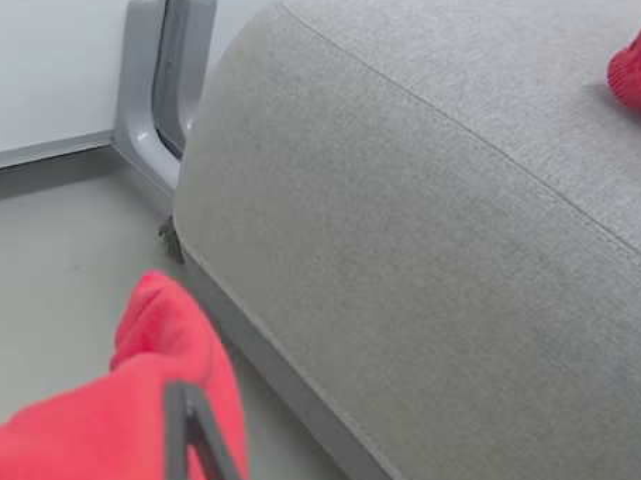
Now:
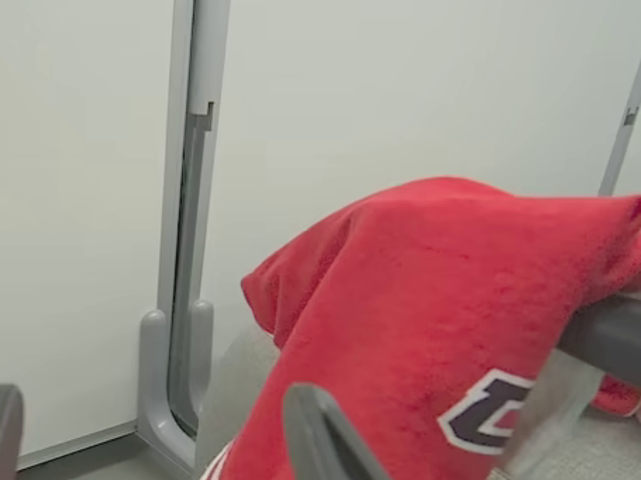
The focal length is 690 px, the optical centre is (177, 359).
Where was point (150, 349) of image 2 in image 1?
[136, 41]
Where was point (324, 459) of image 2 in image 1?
moved
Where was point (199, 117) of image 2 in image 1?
out of view
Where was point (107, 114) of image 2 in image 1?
out of view
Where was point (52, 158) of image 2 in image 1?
out of view
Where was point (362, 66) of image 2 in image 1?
out of view
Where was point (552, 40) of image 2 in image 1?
out of view
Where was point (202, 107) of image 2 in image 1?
out of view
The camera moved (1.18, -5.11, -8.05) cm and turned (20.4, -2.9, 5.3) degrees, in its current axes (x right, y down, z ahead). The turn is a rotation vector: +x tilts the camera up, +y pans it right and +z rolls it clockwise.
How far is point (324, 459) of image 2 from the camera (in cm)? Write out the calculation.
In image 1: it moved, so can't triangulate
Depth by eye ≈ 8.2 cm
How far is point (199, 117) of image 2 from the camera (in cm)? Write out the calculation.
In image 1: out of view, so can't triangulate
Depth by eye ≈ 84.1 cm
